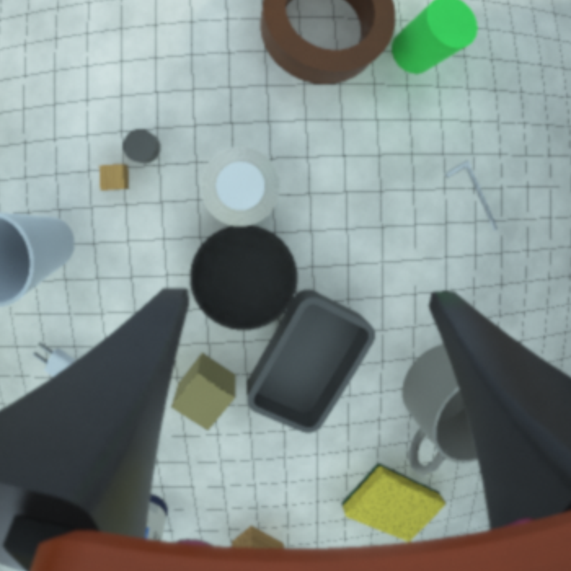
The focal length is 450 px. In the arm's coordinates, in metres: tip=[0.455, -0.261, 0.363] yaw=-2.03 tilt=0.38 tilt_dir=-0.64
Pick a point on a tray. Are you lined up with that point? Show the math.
Tray: pixel (309, 361)
Spot straight below the gripper: (259, 220)
Gap right in the picture ≈ 0.048 m
Gap up in the picture ≈ -0.131 m
Picture right, in the arm's axes = (cos(yaw), sin(yaw)) = (cos(-2.03), sin(-2.03)) = (-0.443, -0.896)
Picture up, in the arm's axes = (-sin(yaw), cos(yaw)) = (0.896, -0.443)
Move = gap right × picture right + gap up × picture up = 0.048 × (-0.443, -0.896) + (-0.131) × (0.896, -0.443) = (-0.139, 0.015) m
Goal = tip + move = (0.455, -0.261) + (-0.139, 0.015) = (0.316, -0.246) m
Length of the move = √((-0.139)² + 0.015²) = 0.140 m
Lined up (within 0.02 m)? 0.140 ≥ 0.02, so no
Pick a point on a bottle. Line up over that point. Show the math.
Bottle: pixel (240, 186)
Spot straight below the gripper: (259, 220)
Gap right in the picture ≈ -0.018 m
Gap up in the picture ≈ 0.029 m
Picture right, in the arm's axes = (cos(yaw), sin(yaw)) = (cos(-2.03), sin(-2.03)) = (-0.443, -0.896)
Picture up, in the arm's axes = (-sin(yaw), cos(yaw)) = (0.896, -0.443)
Move = gap right × picture right + gap up × picture up = -0.018 × (-0.443, -0.896) + 0.029 × (0.896, -0.443) = (0.034, 0.003) m
Goal = tip + move = (0.455, -0.261) + (0.034, 0.003) = (0.489, -0.258) m
Length of the move = √(0.034² + 0.003²) = 0.034 m
Lined up before moving (within 0.02 m)? 0.034 ≥ 0.02, so no
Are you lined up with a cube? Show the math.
Cube: pixel (113, 177)
Spot straight below the gripper: (259, 220)
Gap right in the picture ≈ -0.127 m
Gap up in the picture ≈ 0.038 m
Picture right, in the arm's axes = (cos(yaw), sin(yaw)) = (cos(-2.03), sin(-2.03)) = (-0.443, -0.896)
Picture up, in the arm's axes = (-sin(yaw), cos(yaw)) = (0.896, -0.443)
Move = gap right × picture right + gap up × picture up = -0.127 × (-0.443, -0.896) + 0.038 × (0.896, -0.443) = (0.090, 0.097) m
Goal = tip + move = (0.455, -0.261) + (0.090, 0.097) = (0.545, -0.164) m
Length of the move = √(0.090² + 0.097²) = 0.132 m
Lined up (within 0.02 m)? 0.132 ≥ 0.02, so no
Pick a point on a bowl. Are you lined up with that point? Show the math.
Bowl: pixel (243, 278)
Spot straight below the gripper: (259, 220)
Gap right in the picture ≈ -0.014 m
Gap up in the picture ≈ -0.051 m
Picture right, in the arm's axes = (cos(yaw), sin(yaw)) = (cos(-2.03), sin(-2.03)) = (-0.443, -0.896)
Picture up, in the arm's axes = (-sin(yaw), cos(yaw)) = (0.896, -0.443)
Move = gap right × picture right + gap up × picture up = -0.014 × (-0.443, -0.896) + (-0.051) × (0.896, -0.443) = (-0.039, 0.035) m
Goal = tip + move = (0.455, -0.261) + (-0.039, 0.035) = (0.416, -0.226) m
Length of the move = √((-0.039)² + 0.035²) = 0.052 m
Lined up (within 0.02 m)? 0.052 ≥ 0.02, so no
